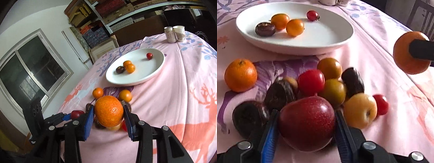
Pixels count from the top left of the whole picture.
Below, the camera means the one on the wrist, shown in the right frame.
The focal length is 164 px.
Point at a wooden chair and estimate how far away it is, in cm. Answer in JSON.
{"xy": [433, 21], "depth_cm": 73.8}
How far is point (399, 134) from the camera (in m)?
0.179
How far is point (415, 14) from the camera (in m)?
0.822
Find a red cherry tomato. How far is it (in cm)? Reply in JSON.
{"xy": [312, 16], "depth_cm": 40.0}
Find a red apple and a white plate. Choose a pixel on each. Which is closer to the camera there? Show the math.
Red apple: pixel (307, 123), depth ≈ 10.1 cm
White plate: pixel (327, 32), depth ≈ 37.5 cm
Depths: 10.1 < 37.5
Closer: red apple
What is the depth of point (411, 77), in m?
0.283
